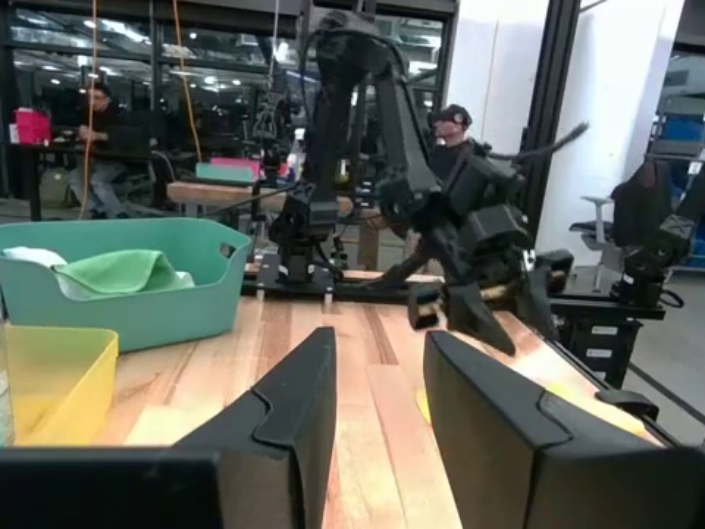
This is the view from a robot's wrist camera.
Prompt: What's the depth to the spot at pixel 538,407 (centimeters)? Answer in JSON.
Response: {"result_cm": 7}

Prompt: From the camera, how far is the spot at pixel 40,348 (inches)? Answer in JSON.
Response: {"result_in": 18}

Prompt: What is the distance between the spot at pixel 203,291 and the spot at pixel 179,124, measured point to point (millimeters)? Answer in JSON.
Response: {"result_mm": 4118}

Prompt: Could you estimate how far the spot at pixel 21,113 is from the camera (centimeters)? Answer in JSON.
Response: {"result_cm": 414}

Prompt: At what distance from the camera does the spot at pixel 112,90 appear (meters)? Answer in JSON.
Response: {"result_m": 4.21}

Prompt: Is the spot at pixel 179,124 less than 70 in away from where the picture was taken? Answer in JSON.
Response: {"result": false}

